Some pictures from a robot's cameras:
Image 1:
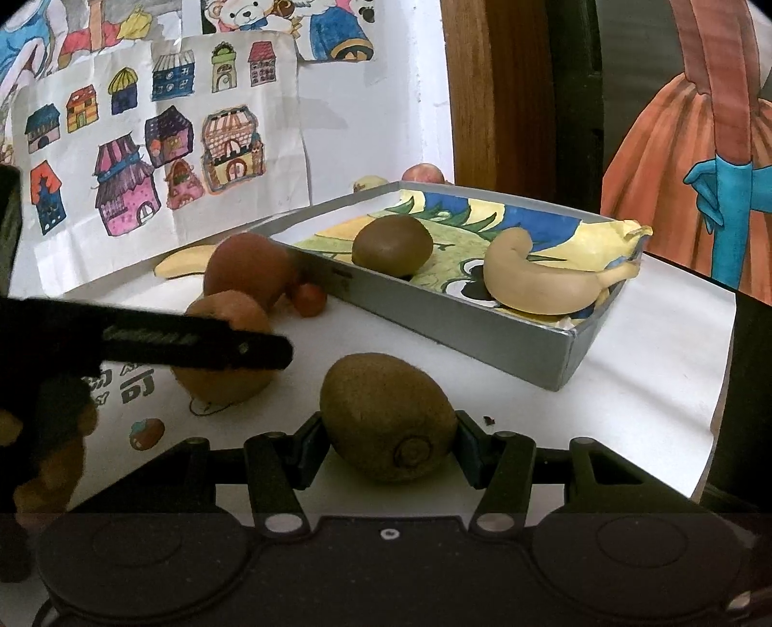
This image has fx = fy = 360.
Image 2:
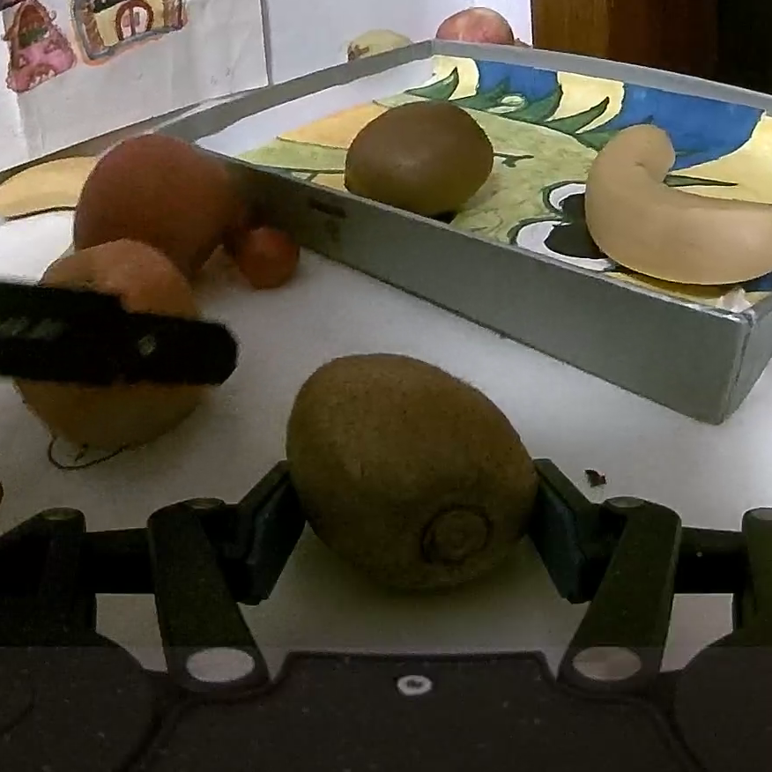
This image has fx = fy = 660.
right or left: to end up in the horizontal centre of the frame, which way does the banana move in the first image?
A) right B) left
B
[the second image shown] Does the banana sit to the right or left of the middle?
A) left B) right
B
